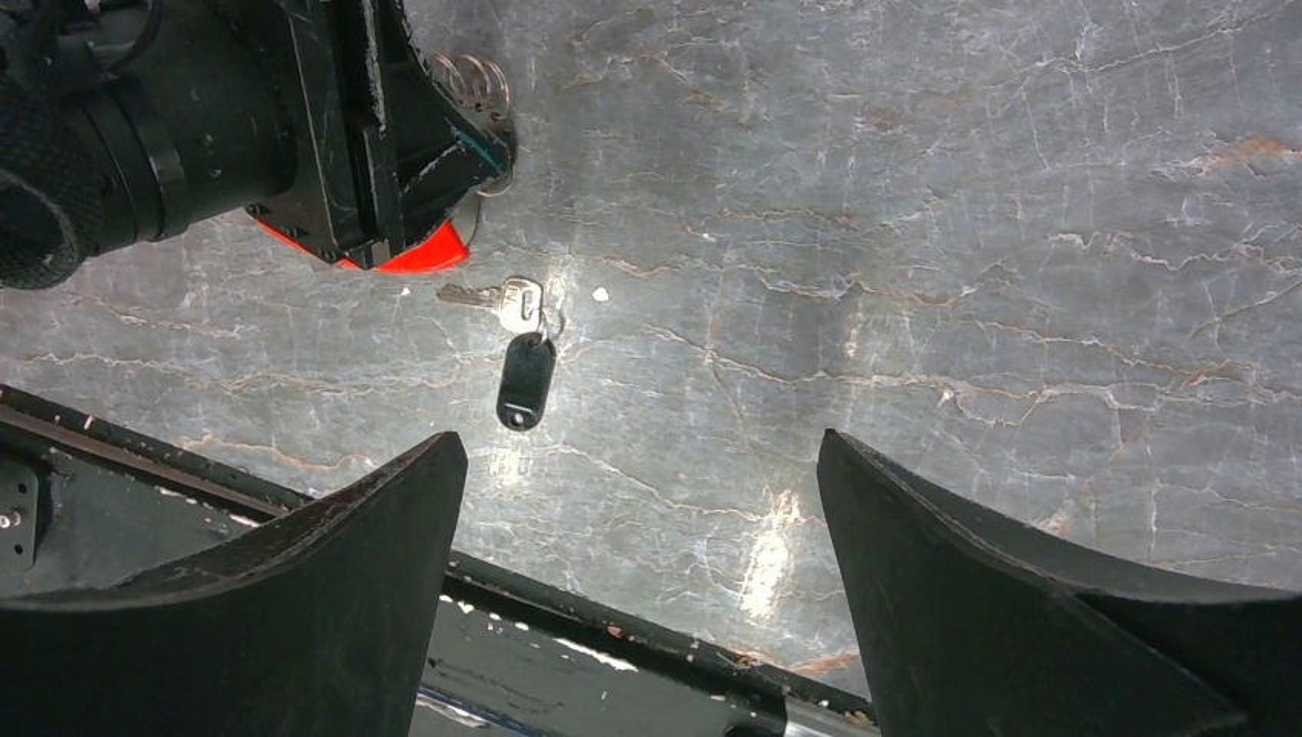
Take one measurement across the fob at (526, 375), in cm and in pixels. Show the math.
Physical span ≈ 5.0 cm
Opposite edges: (514, 430), (536, 331)
Span in pixels = √((536 − 514)² + (430 − 331)²) = 101 px
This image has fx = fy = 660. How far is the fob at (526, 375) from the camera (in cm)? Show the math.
Distance from the camera = focal length × physical span / span in pixels = 660 × 5.0 / 101 = 32.7 cm
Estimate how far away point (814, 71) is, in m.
0.271
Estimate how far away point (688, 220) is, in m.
0.292
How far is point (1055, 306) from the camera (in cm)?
27.0
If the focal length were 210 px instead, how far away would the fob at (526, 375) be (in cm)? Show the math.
Distance from the camera = focal length × physical span / span in pixels = 210 × 5.0 / 101 = 10.4 cm
